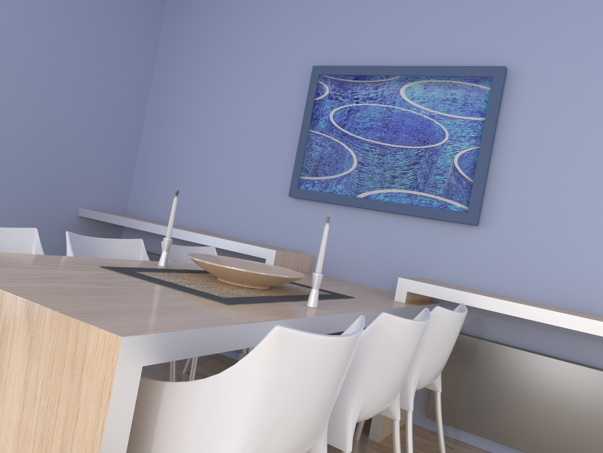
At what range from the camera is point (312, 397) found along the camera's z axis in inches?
45.0

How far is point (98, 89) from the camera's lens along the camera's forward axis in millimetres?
3975

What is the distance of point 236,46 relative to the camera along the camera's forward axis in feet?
13.1

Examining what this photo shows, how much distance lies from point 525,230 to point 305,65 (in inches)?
72.6

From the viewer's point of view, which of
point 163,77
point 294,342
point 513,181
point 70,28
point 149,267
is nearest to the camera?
point 294,342

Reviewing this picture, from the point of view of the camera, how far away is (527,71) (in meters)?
2.92

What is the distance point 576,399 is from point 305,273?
1638 millimetres

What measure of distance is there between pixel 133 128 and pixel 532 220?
123 inches

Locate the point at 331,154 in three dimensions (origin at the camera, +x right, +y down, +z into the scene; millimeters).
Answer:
(194, -470, 3405)

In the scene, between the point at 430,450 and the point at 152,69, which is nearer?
the point at 430,450

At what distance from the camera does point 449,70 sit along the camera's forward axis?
10.1 ft

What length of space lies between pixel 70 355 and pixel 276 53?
3.12m

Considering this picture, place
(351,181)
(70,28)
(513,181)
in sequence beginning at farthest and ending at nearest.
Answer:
(70,28) > (351,181) > (513,181)

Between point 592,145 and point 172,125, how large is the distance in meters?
3.00

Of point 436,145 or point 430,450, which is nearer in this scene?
point 430,450

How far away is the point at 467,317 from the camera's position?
2.95 m

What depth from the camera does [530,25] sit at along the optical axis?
2937 mm

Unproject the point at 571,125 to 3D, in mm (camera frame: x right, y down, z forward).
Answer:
(1440, -535, 2784)

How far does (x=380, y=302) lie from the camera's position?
2466 mm

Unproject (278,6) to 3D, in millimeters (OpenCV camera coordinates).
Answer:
(-166, -1610, 3823)

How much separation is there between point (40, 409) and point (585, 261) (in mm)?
2569

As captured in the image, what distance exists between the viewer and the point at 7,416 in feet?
3.81

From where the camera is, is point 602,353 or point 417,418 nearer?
point 602,353
